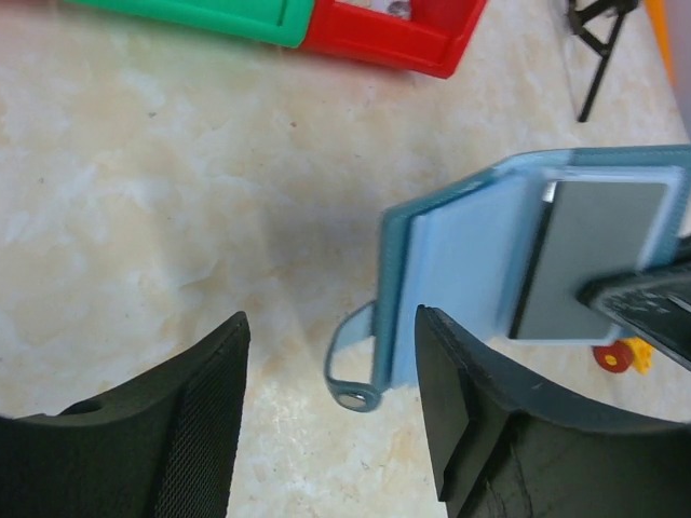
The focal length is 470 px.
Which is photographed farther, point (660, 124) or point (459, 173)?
point (660, 124)

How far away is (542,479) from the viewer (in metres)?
0.061

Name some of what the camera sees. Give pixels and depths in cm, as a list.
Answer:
- teal-blue folding card holder [457,281]: 19.9 cm

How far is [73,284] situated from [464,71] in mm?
330

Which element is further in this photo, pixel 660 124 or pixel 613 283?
pixel 660 124

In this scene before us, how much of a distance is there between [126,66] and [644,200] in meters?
0.259

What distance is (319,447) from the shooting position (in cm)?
25.8

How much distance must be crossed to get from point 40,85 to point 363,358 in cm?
22.2

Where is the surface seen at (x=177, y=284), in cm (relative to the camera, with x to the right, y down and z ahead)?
(-8.5, 1.3, 23.5)

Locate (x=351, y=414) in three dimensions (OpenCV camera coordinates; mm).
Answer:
(3, 91, 273)

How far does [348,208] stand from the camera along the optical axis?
299mm

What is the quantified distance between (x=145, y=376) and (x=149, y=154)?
7.01 inches

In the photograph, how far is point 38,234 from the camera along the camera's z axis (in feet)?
0.678

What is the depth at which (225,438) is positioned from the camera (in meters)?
0.108

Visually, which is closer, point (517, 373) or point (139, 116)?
point (517, 373)

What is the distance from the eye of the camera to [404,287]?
18.4 cm

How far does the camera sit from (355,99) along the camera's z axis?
318mm

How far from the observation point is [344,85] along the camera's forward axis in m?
0.316
